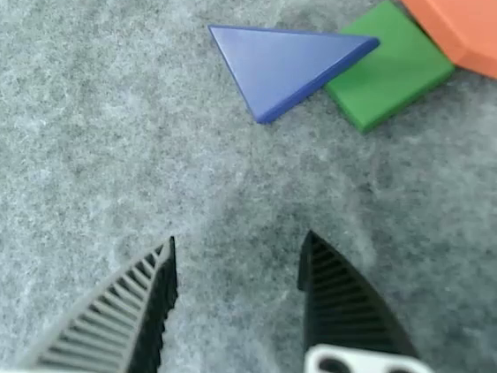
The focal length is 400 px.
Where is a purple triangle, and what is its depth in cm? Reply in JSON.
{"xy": [285, 65], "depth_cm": 14.3}
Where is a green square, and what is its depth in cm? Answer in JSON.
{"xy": [391, 70], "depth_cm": 13.8}
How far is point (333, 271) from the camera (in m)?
0.11
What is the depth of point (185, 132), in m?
0.17
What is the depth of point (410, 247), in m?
0.14
